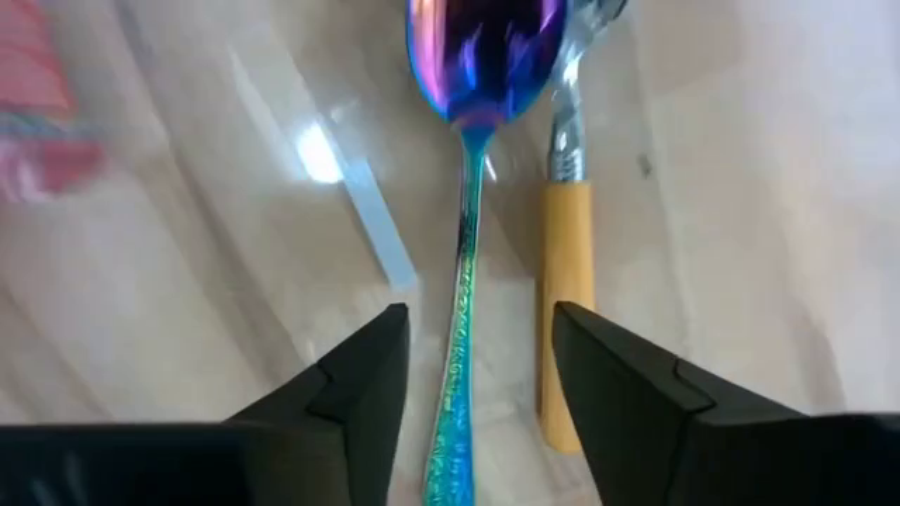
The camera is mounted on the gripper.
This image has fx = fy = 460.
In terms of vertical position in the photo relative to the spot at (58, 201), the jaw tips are further down.
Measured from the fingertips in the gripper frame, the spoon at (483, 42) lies 0.001 m to the left, 0.064 m up and 0.032 m forward.
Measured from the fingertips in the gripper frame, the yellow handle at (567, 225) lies 0.026 m to the right, 0.014 m up and 0.036 m forward.
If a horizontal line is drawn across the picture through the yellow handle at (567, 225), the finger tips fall below it.
